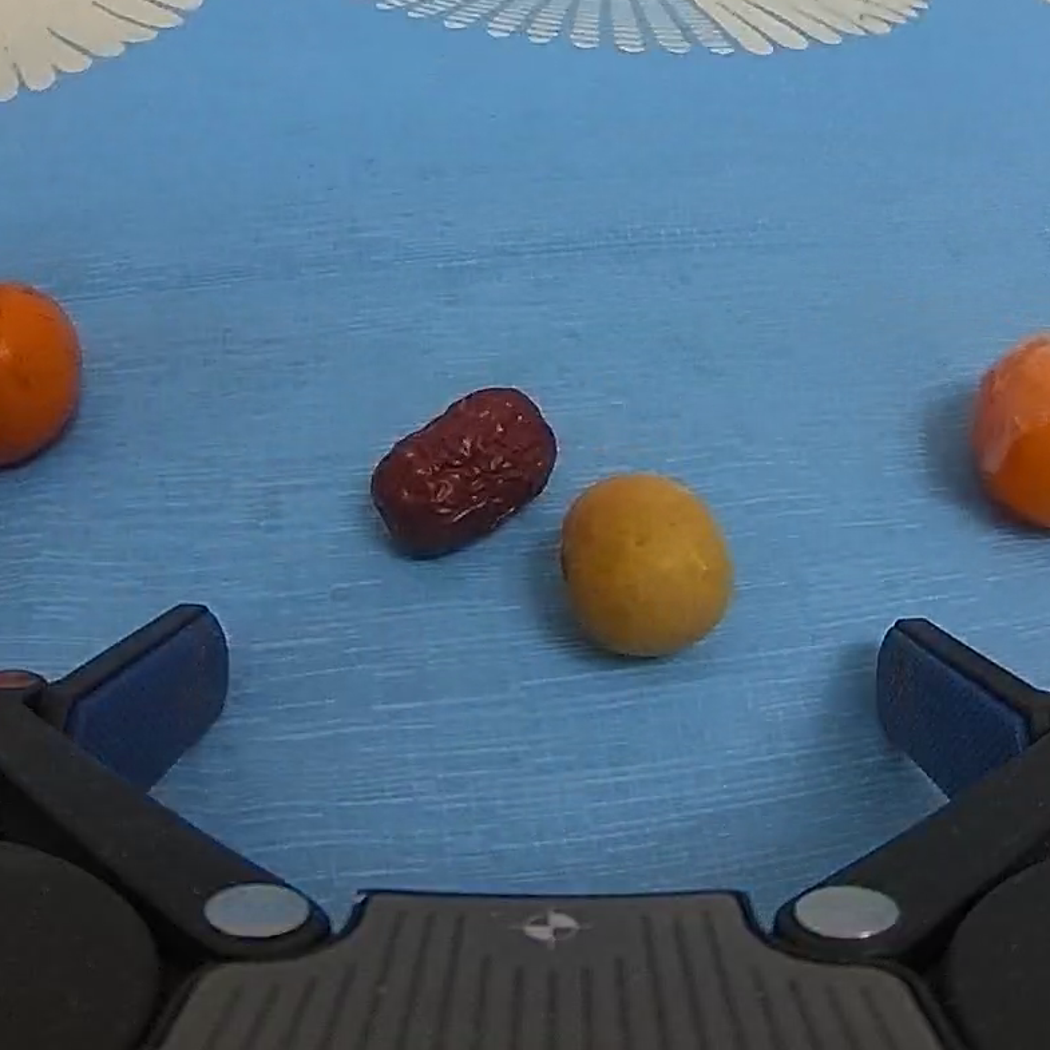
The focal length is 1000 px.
Prompt: Which side of the dark date is the inner side, facing the yellowish fruit seen at <648, 574>, in the image, right or left?
Response: right

Prompt: From the camera's view, would pushing the yellowish fruit seen at <648, 574> on its left side make it slide toward the dark date?
Response: no

